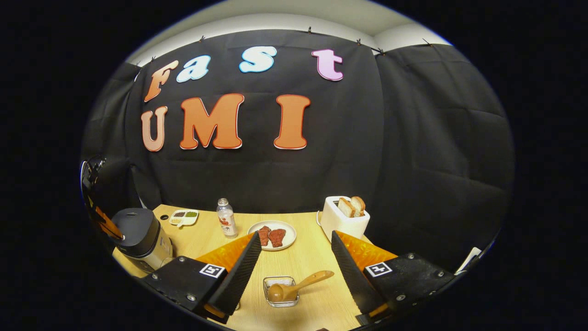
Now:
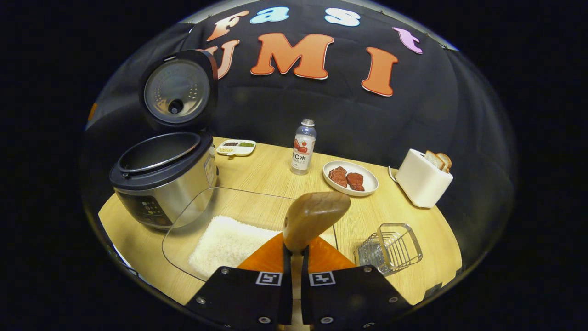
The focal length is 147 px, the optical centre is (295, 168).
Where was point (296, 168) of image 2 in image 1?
[226, 234]
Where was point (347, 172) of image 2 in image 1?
[270, 230]
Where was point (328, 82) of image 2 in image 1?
[243, 149]
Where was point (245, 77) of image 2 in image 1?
[178, 150]
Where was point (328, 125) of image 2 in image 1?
[252, 189]
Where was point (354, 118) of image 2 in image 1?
[273, 177]
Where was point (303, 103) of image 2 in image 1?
[227, 173]
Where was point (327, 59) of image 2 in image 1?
[239, 125]
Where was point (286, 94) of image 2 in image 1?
[211, 165]
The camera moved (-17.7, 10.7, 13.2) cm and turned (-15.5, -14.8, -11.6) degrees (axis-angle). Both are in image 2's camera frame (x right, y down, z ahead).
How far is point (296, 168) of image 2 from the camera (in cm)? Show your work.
Match in image 1: (226, 234)
Lens distortion: too large to triangulate
Depth ≈ 47.0 cm
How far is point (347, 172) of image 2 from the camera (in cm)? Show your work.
Match in image 1: (270, 230)
Lens distortion: too large to triangulate
Depth ≈ 51.9 cm
